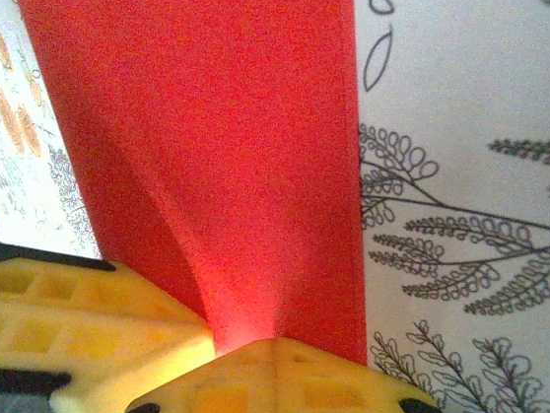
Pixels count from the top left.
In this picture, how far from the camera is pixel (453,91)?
About 4.5 cm.
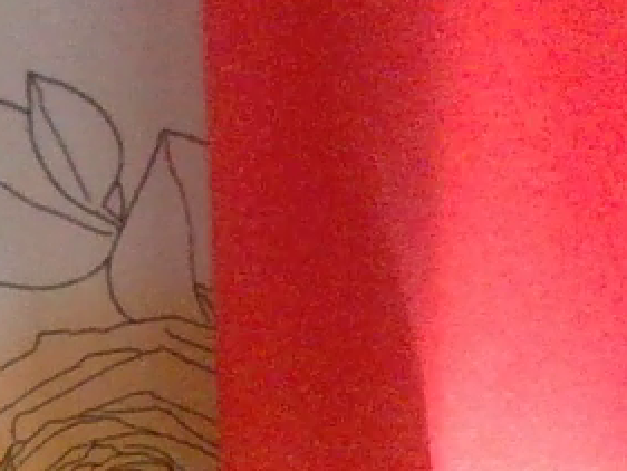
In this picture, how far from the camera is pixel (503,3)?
About 7.6 cm.
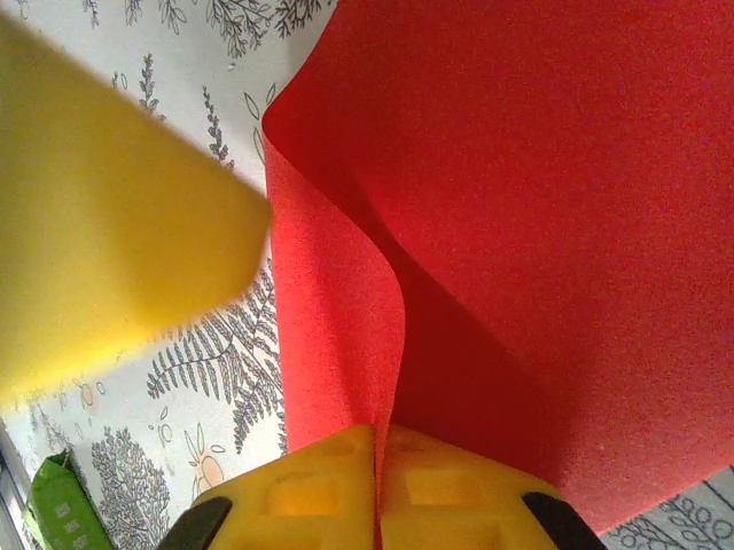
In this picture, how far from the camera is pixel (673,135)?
About 5.7 cm.
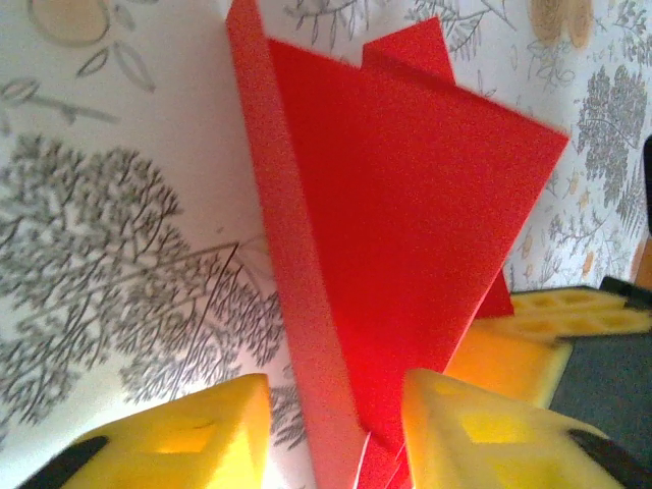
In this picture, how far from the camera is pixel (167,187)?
About 9.2 cm.
